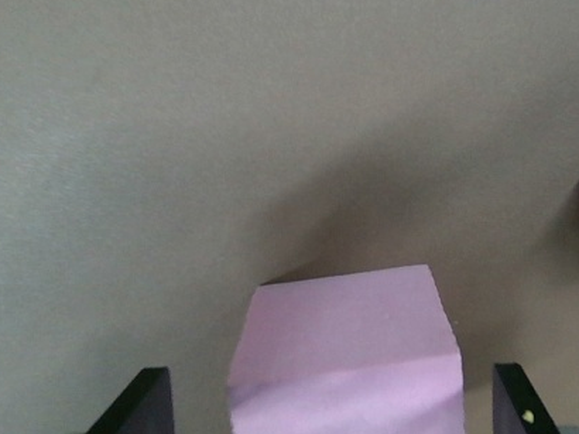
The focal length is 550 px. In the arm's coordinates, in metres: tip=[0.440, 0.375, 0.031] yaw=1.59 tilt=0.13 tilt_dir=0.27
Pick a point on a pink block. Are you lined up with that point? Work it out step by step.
Pink block: at (345, 382)
Where the gripper would land: (333, 372)
Error right in the picture ≈ 0.003 m
Error up in the picture ≈ 0.013 m
Picture right, in the arm's axes = (cos(yaw), sin(yaw)) = (cos(1.59), sin(1.59)) = (-0.019, 1.000)
Picture up, in the arm's axes = (-sin(yaw), cos(yaw)) = (-1.000, -0.019)
Move = error right × picture right + error up × picture up = 0.003 × (-0.019, 1.000) + 0.013 × (-1.000, -0.019) = (-0.013, 0.003) m
Target = tip + move = (0.440, 0.375) + (-0.013, 0.003) = (0.427, 0.378) m
Distance to move = √((-0.013)² + 0.003²) = 0.013 m
Lined up (within 0.02 m)? 0.013 < 0.02, so yes
